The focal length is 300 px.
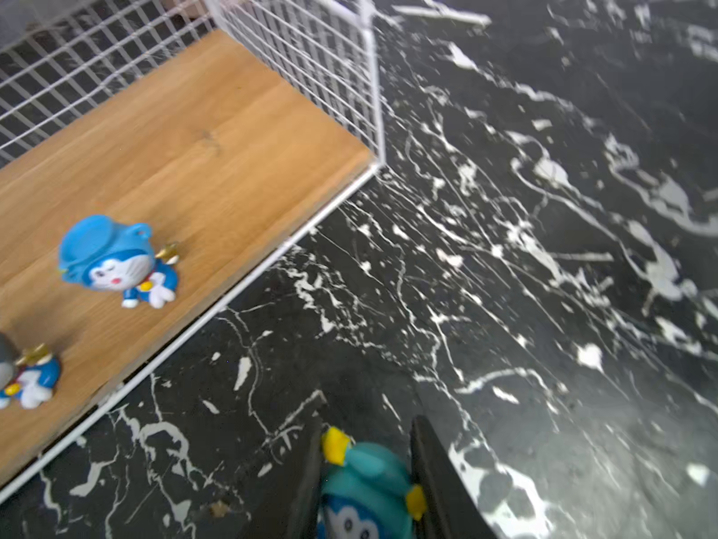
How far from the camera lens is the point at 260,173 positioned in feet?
0.634

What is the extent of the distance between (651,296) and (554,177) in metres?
0.077

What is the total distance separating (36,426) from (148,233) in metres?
0.099

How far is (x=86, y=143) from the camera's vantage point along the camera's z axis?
0.745 feet

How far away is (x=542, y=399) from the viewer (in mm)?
137

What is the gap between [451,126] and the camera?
203 millimetres

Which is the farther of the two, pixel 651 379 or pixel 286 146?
pixel 286 146

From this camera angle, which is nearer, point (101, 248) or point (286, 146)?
point (101, 248)

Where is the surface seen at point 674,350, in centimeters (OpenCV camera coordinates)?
(14.7, 3.5, 13.6)

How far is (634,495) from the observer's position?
0.120 meters

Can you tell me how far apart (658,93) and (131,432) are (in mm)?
365

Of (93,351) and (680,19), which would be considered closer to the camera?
(93,351)

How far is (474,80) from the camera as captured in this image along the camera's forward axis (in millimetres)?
216

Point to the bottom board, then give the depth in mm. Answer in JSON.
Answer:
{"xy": [209, 139], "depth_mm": 212}

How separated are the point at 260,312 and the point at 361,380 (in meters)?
0.067

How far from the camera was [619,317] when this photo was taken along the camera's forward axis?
0.473 ft

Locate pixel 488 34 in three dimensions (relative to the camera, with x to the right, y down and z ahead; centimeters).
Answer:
(10.3, -17.6, 23.3)

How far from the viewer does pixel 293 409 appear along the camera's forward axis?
0.150m
